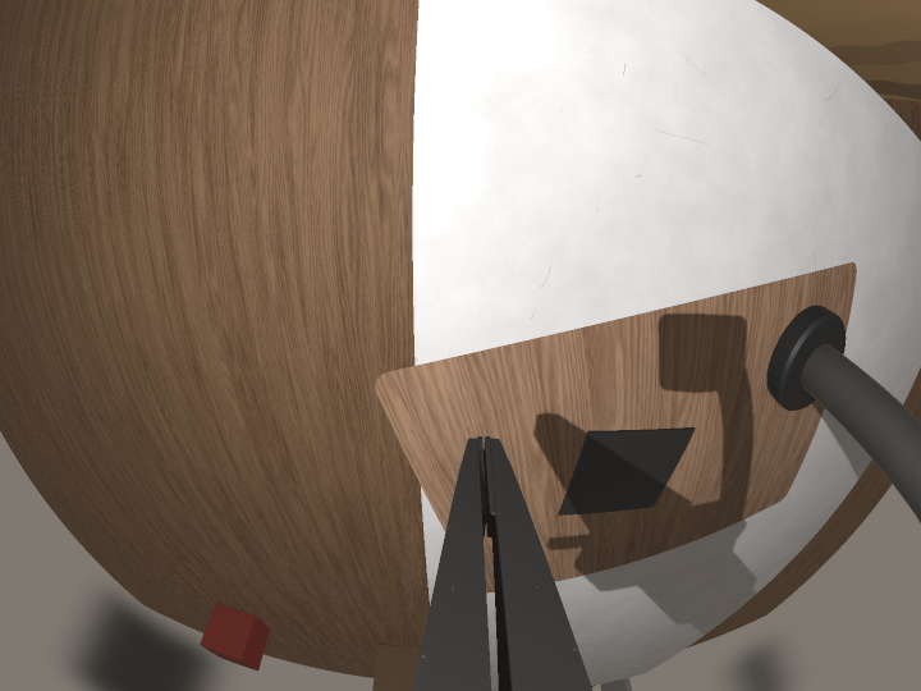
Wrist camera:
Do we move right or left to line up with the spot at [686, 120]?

right

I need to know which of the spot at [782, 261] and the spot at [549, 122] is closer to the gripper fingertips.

spot at [549, 122]

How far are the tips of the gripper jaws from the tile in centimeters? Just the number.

17.5

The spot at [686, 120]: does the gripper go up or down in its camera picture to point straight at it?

up

